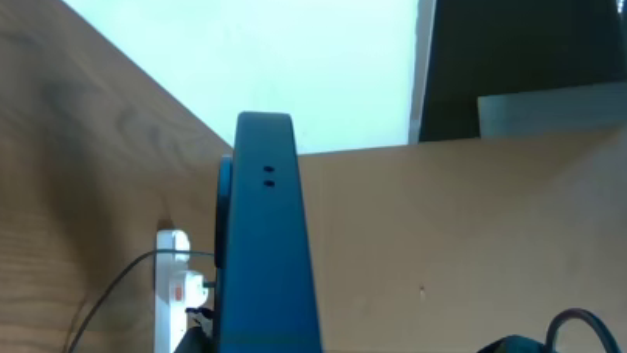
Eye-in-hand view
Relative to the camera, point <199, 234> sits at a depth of 0.833 metres.
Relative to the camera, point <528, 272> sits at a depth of 0.980 metres.
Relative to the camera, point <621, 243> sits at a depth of 0.958 metres.
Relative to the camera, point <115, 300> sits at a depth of 0.554 metres.
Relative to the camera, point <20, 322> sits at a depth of 0.401 metres.
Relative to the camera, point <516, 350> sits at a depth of 0.266 metres.
